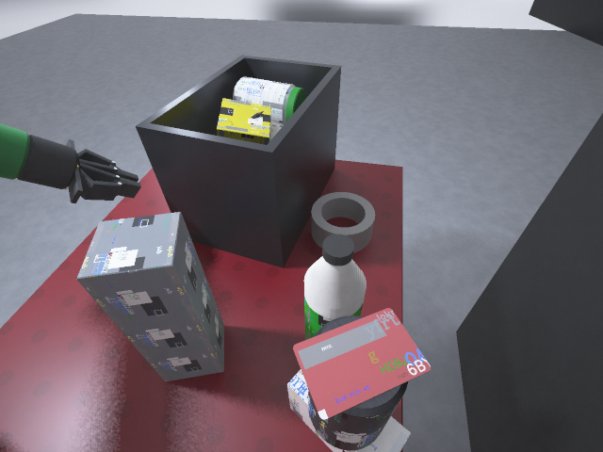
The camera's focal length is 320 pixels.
Next, the distance between the box at (156, 293) and pixel (368, 392). About 19.1 cm, straight-line.
Along the viewing direction, how far away is the bottle at (333, 284)? About 31.7 cm from the camera.
At what distance from the camera does the box at (156, 293) appear? Roughly 28.1 cm.
Say how far the card at (358, 362) is from pixel (340, 151). I'd say 189.3 cm.
Find the difference in distance from the camera, pixel (267, 428) versus the card at (358, 362). 13.7 cm more distance.
